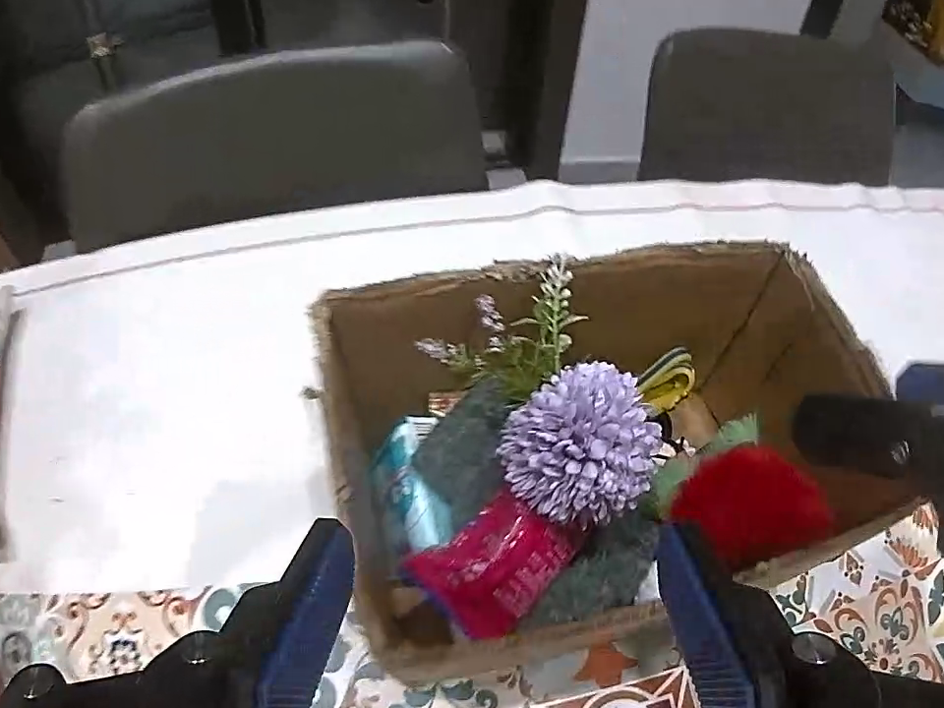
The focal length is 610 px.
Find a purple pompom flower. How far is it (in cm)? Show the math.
Position in the image: (580, 447)
Edge pixels: (522, 501), (641, 400)
Span in pixels = √((641 - 522)² + (501 - 400)²) = 156 px
Real span ≈ 5.9 cm
Depth = focal length · real span / span in pixels = 610 · 5.9 / 156 = 23.1 cm
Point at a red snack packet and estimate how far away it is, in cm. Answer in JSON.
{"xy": [488, 576], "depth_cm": 22.8}
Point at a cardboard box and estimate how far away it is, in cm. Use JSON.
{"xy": [766, 336], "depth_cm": 31.3}
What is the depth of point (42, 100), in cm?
103.9
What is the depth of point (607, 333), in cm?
30.6
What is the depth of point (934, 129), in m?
2.082
